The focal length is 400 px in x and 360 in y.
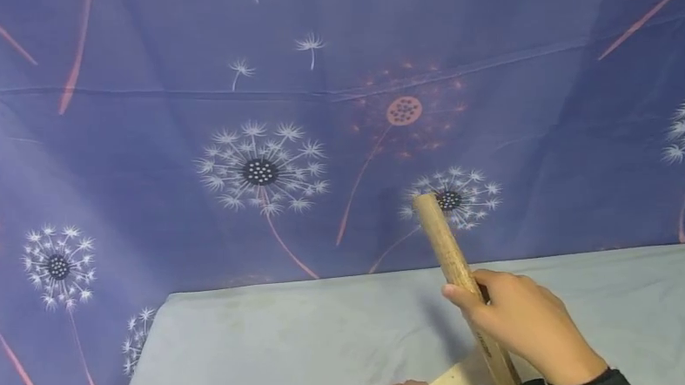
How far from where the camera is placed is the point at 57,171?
1.719ft

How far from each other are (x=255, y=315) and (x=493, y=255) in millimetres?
421

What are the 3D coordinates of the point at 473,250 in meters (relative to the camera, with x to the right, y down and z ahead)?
(0.216, 0.108, 0.677)

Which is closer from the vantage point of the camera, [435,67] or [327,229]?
[435,67]

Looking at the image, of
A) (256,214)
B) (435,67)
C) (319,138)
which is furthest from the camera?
(256,214)

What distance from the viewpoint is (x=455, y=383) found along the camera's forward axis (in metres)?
0.498

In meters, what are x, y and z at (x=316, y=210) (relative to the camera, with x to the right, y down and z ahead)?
(-0.040, 0.029, 0.594)

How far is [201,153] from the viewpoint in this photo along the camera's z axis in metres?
0.517

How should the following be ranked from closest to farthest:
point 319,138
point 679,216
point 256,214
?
point 319,138 → point 256,214 → point 679,216

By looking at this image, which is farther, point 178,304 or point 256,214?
point 178,304

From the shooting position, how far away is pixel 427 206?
0.460 metres

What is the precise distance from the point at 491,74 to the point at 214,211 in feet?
1.345

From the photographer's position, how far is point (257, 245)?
64.5 centimetres

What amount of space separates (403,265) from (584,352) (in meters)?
0.364

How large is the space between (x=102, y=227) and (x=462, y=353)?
0.570m

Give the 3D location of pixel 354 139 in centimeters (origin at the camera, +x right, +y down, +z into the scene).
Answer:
(1.4, -7.3, 51.1)

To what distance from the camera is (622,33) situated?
45.3 cm

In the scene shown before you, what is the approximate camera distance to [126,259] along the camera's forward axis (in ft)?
2.072

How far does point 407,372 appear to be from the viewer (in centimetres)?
55.9

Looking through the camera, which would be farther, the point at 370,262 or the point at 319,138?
the point at 370,262

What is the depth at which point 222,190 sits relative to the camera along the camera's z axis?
0.556m

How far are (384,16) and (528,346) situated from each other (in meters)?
0.365

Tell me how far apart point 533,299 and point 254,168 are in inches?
14.38
